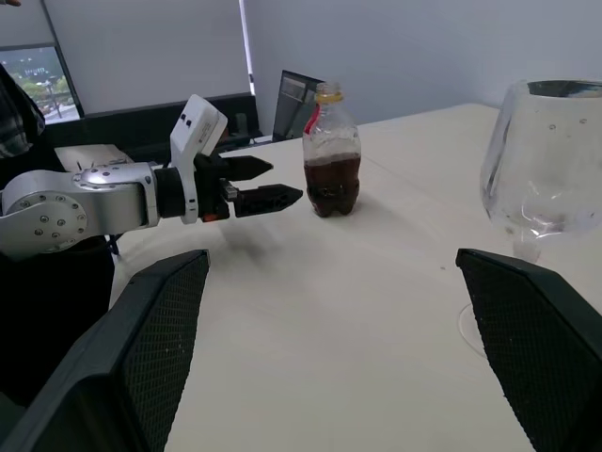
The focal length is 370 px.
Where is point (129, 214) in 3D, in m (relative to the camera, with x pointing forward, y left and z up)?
(0.333, 0.156, 0.011)

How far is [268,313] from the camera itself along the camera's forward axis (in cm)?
32.1

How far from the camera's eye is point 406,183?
1.660 feet

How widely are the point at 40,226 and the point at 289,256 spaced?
224 mm

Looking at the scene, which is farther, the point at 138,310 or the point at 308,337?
the point at 308,337

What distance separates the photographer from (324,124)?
399 millimetres

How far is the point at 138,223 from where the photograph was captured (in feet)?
1.127

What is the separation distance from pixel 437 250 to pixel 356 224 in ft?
0.324

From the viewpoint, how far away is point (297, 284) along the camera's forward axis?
34.9 centimetres

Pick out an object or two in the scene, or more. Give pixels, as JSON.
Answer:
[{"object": "bright window", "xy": [28, 76]}]

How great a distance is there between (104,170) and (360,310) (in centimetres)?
26.1

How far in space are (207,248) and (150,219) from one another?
88 millimetres

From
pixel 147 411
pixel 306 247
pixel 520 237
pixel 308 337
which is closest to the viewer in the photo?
pixel 147 411

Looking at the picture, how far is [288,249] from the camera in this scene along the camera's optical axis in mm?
401

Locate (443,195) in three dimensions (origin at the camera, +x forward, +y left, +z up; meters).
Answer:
(0.467, -0.182, 0.039)

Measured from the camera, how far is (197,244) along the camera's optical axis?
0.431m

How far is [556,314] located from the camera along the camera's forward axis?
2.57 inches

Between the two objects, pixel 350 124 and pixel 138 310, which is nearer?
pixel 138 310
